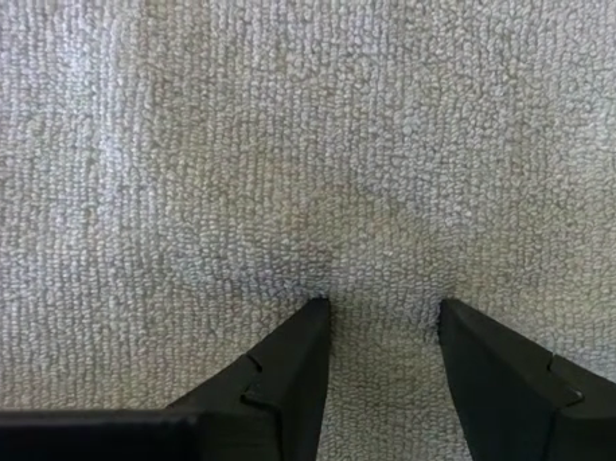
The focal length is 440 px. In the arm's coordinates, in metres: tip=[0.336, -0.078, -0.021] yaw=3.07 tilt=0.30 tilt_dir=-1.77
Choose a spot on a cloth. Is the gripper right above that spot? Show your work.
Cloth: at (215, 160)
Spot straight below the gripper: (391, 321)
Error right in the picture ≈ -0.041 m
Error up in the picture ≈ 0.039 m
Picture right, in the arm's axes = (cos(yaw), sin(yaw)) = (cos(3.07), sin(3.07)) = (-0.997, 0.072)
Picture up, in the arm's axes = (-sin(yaw), cos(yaw)) = (-0.072, -0.997)
Move = error right × picture right + error up × picture up = -0.041 × (-0.997, 0.072) + 0.039 × (-0.072, -0.997) = (0.038, -0.042) m
New position = tip + move = (0.336, -0.078) + (0.038, -0.042) = (0.374, -0.120) m
Distance to move = √(0.038² + (-0.042)²) = 0.057 m
Lined up (within 0.02 m)? 0.057 ≥ 0.02, so no
